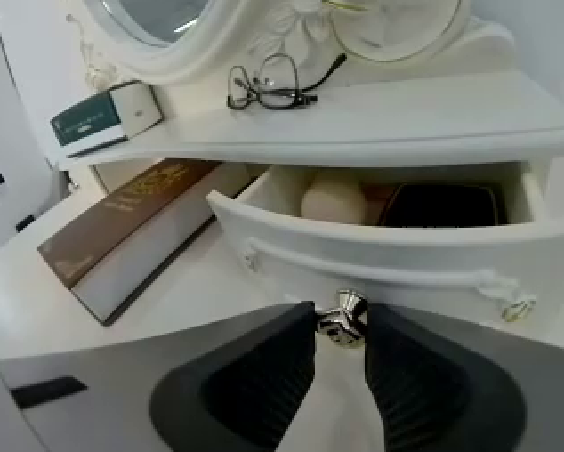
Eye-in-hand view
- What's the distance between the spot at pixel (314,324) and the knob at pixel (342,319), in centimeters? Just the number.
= 1.2
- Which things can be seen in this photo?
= Eyeglasses, a green and white box, a large brown book-like object, a white dresser with a drawer, items in the drawer, and gripper fingers.
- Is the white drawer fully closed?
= No, it's open.
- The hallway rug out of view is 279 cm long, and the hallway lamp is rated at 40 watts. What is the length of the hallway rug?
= 279 cm
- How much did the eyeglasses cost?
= The photo can't show what the eyeglasses cost.
